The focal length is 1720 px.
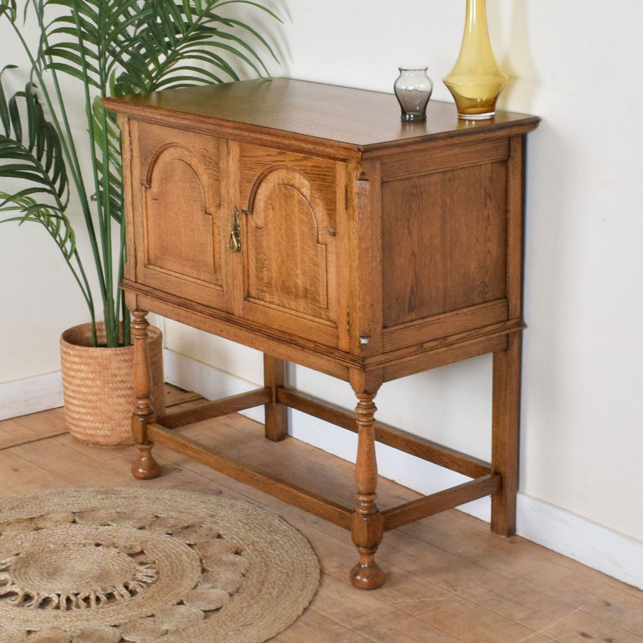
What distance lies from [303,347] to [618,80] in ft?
3.30

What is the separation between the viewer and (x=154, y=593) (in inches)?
169

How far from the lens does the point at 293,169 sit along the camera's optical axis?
13.5ft

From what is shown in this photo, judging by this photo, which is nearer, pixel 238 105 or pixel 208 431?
pixel 238 105

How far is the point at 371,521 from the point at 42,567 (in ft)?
2.92

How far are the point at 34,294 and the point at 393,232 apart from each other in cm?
274

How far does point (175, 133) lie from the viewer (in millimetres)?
4688

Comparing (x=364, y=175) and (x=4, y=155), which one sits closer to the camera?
(x=364, y=175)

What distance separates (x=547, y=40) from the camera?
421 cm

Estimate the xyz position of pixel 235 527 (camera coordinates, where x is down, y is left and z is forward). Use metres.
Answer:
(0.58, 0.24, 4.84)

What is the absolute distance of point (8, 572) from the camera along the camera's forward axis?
4.46 m

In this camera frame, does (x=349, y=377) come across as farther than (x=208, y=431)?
No

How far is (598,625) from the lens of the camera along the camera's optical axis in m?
4.04

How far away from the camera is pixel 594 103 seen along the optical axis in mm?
4077

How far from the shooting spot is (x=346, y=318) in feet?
13.2

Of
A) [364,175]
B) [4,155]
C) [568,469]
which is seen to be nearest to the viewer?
[364,175]

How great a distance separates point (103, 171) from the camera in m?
5.52

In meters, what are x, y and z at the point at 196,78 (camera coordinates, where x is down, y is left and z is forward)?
(-0.78, 0.40, 5.48)

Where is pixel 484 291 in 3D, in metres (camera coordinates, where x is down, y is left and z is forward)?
(-0.08, -0.41, 4.33)

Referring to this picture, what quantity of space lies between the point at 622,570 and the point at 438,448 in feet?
2.42

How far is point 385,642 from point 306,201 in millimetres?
1050

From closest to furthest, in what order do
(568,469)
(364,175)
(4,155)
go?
(364,175) → (568,469) → (4,155)

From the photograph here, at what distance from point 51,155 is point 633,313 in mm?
2328
